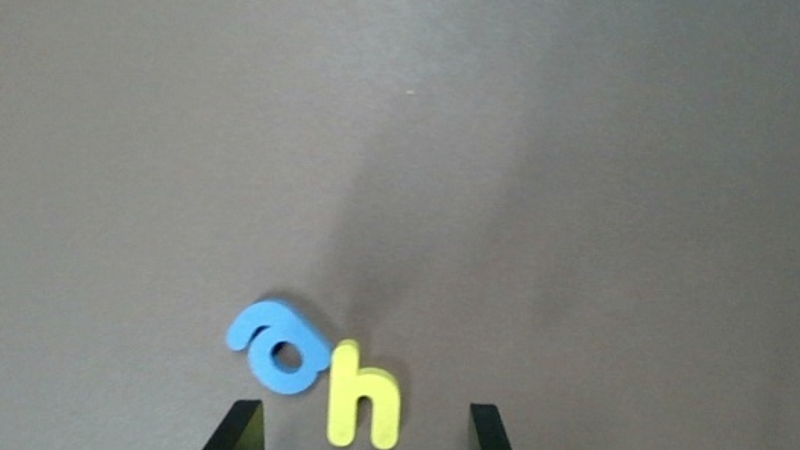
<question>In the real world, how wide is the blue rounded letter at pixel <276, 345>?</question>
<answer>In reality, the blue rounded letter at pixel <276, 345> is 3 cm wide.</answer>
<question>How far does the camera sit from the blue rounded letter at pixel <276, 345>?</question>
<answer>Measured from the camera, the blue rounded letter at pixel <276, 345> is 19 cm away.</answer>
